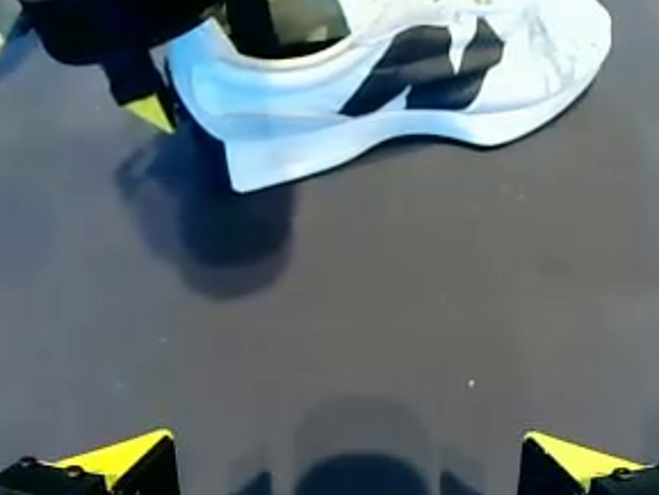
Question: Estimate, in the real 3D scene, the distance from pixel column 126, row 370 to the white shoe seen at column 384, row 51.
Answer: 21.7 centimetres.

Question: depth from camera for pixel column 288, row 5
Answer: 24.5 centimetres.

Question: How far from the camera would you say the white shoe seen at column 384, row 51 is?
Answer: 21.6 centimetres.

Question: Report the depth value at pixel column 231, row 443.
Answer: 22.9 centimetres.

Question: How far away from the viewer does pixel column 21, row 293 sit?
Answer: 27.2 centimetres.

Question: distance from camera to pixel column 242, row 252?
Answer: 27.1 centimetres.

